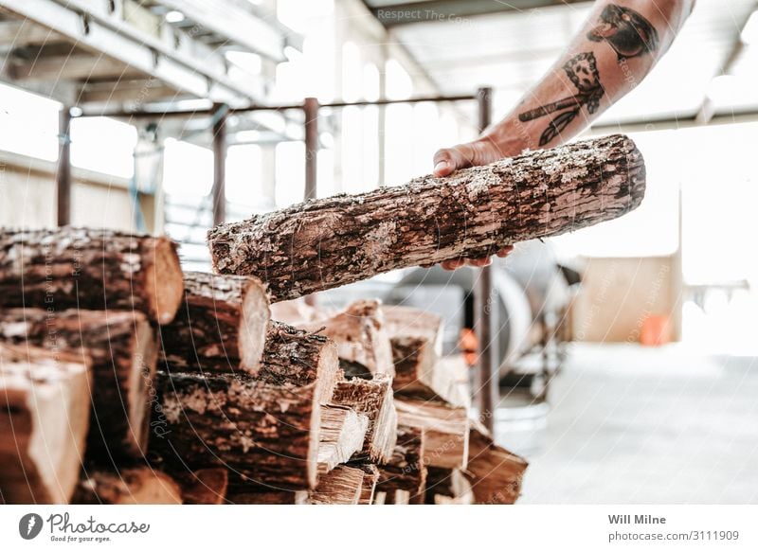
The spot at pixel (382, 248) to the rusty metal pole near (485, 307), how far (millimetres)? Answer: 604 millimetres
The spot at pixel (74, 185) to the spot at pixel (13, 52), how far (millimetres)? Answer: 158 millimetres
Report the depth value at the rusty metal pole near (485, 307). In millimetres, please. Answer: 1578 millimetres
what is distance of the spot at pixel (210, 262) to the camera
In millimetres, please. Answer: 1019 millimetres
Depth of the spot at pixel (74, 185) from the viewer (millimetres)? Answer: 979 millimetres
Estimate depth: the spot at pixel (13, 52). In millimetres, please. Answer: 989 millimetres
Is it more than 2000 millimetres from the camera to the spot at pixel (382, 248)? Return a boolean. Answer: false
